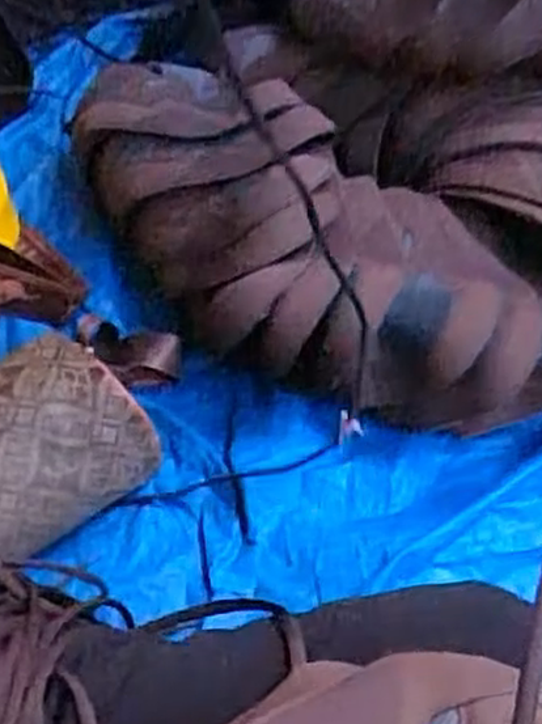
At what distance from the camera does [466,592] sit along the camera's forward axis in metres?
0.408

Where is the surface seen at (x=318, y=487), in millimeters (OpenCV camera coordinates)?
(38, 100, 749)

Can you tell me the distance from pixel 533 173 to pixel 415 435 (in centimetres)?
22.4

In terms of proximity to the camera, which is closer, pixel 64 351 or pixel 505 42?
pixel 64 351

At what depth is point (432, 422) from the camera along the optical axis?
29.06 inches

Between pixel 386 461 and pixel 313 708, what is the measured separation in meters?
0.477

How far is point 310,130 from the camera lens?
30.89 inches

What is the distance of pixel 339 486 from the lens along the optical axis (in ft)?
2.474

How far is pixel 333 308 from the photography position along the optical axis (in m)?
0.704

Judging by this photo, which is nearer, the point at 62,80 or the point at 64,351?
the point at 64,351

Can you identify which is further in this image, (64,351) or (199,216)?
(199,216)

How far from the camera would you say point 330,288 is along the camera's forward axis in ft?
2.306

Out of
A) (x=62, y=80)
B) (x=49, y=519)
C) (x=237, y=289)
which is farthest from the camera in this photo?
(x=62, y=80)

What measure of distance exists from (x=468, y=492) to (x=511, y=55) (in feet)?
1.189

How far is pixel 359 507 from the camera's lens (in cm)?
74.8

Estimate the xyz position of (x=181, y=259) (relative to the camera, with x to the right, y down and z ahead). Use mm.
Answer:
(-75, -84, 793)

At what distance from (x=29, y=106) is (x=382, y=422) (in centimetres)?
50.8

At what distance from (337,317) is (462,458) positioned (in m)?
0.158

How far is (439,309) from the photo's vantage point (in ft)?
2.336

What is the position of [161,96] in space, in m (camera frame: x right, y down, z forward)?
(-0.090, -0.217, 0.794)

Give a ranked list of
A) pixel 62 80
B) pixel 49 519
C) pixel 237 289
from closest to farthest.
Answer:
1. pixel 49 519
2. pixel 237 289
3. pixel 62 80

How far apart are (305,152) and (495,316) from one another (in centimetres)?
19.8

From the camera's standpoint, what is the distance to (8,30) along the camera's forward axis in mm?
940
